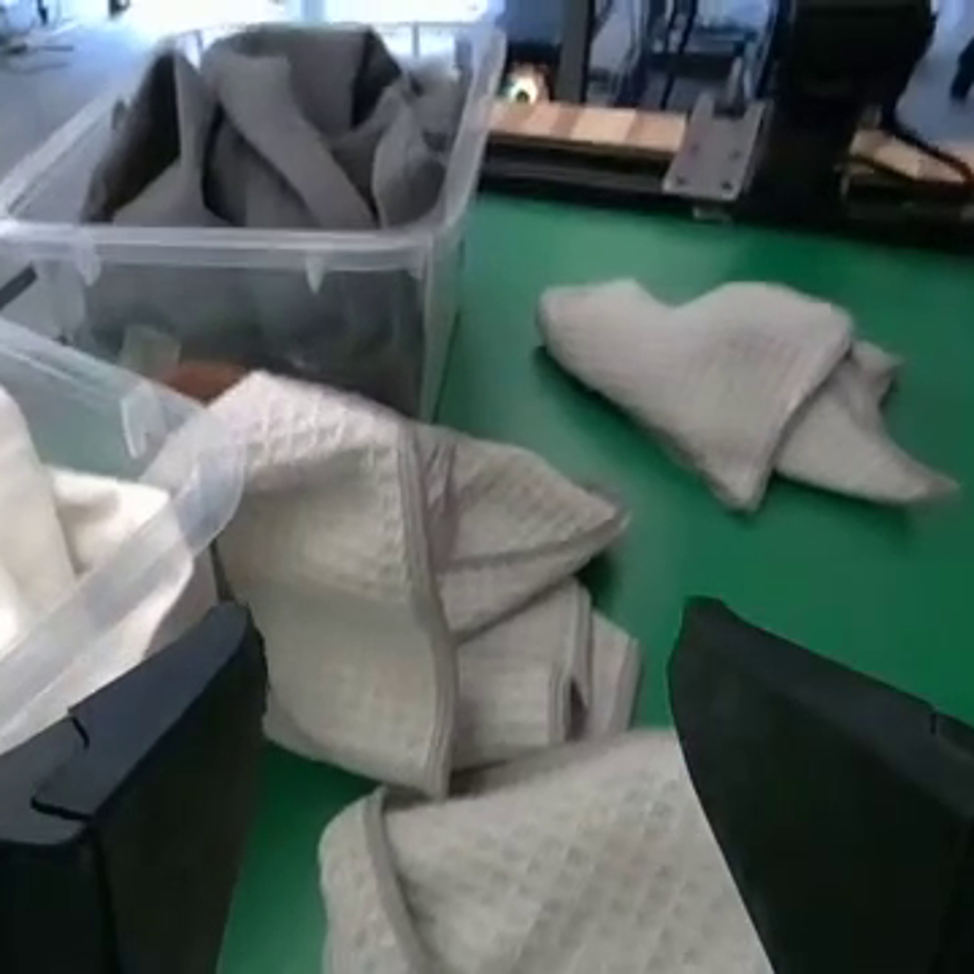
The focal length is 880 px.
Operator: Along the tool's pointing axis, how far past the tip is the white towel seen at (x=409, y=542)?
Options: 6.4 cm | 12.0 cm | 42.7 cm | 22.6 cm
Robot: 12.0 cm
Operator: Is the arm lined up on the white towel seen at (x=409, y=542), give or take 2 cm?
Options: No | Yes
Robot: No
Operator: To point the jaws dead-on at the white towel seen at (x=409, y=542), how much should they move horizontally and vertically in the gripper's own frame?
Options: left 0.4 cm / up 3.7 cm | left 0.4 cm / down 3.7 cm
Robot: left 0.4 cm / down 3.7 cm
